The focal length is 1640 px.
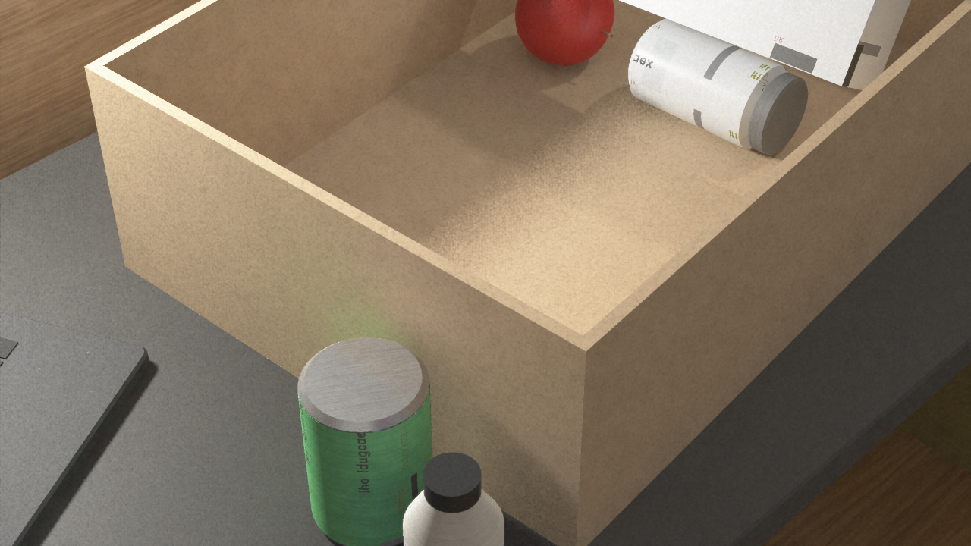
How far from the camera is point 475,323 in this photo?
902mm

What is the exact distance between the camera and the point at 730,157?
48.77 inches

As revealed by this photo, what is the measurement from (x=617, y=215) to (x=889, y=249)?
0.19m

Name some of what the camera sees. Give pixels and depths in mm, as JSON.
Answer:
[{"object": "can", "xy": [365, 437], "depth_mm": 897}]

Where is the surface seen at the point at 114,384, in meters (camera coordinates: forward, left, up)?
(1.052, 0.237, -0.072)

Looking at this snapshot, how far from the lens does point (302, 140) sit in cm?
123.7

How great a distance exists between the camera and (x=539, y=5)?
127.7 cm

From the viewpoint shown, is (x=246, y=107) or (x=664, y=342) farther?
(x=246, y=107)

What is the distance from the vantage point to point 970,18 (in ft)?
3.58

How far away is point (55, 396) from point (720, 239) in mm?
434

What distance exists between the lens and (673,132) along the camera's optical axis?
4.141 feet

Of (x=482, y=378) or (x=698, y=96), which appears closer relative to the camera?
(x=482, y=378)

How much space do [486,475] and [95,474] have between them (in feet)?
0.80

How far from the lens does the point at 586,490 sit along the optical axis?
0.93m

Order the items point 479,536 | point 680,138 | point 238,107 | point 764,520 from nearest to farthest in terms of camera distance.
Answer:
point 479,536 → point 764,520 → point 238,107 → point 680,138

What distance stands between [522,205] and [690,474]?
10.78 inches

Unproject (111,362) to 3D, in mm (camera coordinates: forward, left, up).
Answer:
(1067, 243, -58)

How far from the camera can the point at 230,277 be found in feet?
3.48
